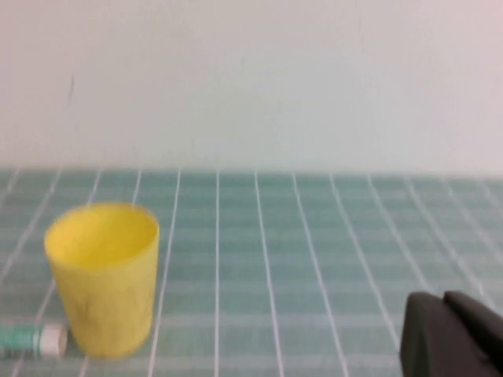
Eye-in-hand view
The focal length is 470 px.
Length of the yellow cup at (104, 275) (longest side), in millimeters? 119 mm
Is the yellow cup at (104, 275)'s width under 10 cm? yes
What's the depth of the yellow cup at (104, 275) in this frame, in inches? 12.7 in
